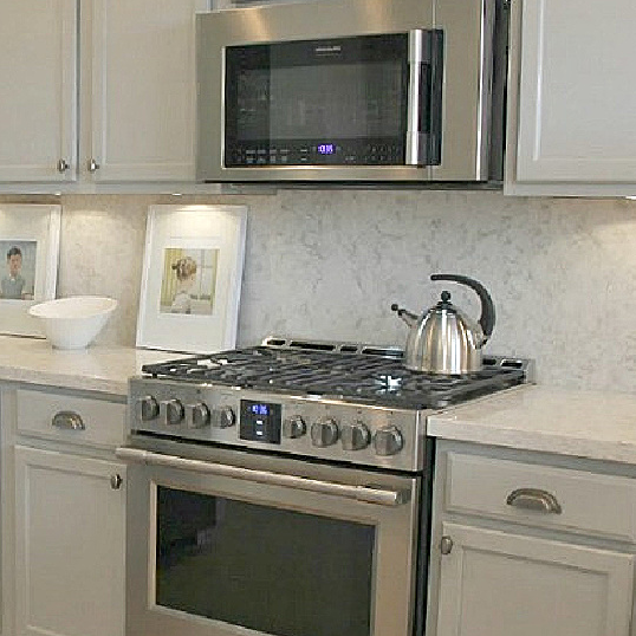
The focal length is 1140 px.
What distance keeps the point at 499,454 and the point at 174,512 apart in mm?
886

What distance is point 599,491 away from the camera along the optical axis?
2.31 m

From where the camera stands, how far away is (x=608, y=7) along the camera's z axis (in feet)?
8.30

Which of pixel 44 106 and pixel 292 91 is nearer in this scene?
pixel 292 91

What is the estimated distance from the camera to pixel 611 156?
256 centimetres

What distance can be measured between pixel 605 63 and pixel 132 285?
1811 millimetres

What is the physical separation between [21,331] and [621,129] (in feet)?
7.41

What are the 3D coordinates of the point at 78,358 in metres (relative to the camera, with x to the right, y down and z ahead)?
(-0.72, 0.12, 3.40)

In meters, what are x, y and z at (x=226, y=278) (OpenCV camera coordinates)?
(-0.28, -0.12, 3.47)

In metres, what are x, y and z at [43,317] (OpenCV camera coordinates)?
(-0.87, 0.00, 3.59)

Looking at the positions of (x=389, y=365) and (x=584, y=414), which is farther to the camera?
(x=389, y=365)

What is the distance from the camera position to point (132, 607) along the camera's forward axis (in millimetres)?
2958

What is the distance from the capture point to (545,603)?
2388 mm

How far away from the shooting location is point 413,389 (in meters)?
2.65

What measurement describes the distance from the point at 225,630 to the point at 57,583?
0.65 m

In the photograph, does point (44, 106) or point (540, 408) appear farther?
point (44, 106)

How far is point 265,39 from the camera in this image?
9.66 feet

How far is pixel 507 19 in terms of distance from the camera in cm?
268

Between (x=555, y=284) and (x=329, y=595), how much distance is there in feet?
3.29

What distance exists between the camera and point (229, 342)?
136 inches

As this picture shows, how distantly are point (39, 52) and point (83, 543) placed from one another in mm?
1519
